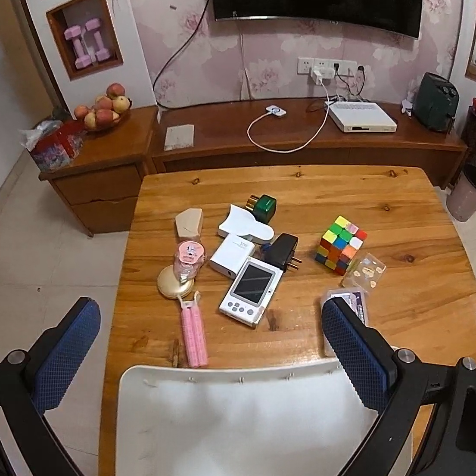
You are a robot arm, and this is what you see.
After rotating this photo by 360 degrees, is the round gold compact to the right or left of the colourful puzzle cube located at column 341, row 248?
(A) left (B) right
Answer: A
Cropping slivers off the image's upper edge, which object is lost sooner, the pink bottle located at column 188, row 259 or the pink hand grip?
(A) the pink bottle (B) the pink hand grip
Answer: A
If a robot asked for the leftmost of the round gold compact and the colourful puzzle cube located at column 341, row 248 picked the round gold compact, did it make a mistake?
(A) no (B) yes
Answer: A
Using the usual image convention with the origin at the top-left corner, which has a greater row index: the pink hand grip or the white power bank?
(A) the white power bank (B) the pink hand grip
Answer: B
